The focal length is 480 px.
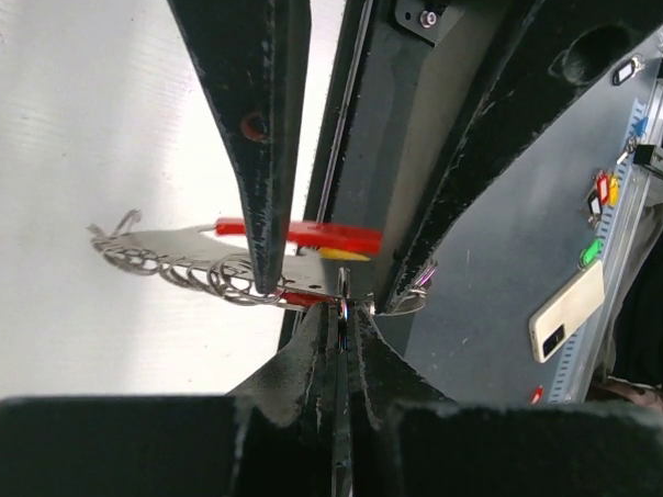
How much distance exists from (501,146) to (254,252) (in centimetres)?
5.9

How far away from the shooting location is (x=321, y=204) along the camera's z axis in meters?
0.401

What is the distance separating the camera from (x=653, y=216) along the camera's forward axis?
0.925 metres

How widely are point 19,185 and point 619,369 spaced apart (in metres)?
1.085

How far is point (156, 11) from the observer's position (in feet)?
0.984

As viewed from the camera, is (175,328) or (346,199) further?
(346,199)

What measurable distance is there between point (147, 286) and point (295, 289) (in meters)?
0.219

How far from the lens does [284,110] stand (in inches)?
3.20

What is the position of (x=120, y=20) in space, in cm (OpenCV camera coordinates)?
(-12.7, -13.7, 29.0)

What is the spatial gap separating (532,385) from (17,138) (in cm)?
65.6

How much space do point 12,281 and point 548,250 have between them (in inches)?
22.44

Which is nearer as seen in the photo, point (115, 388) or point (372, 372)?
point (372, 372)

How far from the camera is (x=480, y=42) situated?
7.2 centimetres

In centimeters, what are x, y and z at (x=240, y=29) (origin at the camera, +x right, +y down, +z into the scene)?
(-1.3, -3.2, 6.9)

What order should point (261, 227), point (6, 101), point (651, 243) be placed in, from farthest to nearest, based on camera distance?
1. point (651, 243)
2. point (6, 101)
3. point (261, 227)

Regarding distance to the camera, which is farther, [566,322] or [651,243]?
[651,243]

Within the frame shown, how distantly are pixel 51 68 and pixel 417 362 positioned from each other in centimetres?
41.3

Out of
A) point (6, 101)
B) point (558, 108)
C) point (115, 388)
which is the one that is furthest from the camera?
point (115, 388)

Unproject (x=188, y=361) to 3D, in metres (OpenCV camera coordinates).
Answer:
(-0.109, 0.086, 0.365)

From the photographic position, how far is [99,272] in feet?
1.038

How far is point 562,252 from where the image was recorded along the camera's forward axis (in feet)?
2.057

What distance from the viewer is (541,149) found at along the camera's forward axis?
0.551 meters

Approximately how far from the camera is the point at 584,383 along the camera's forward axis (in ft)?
2.476
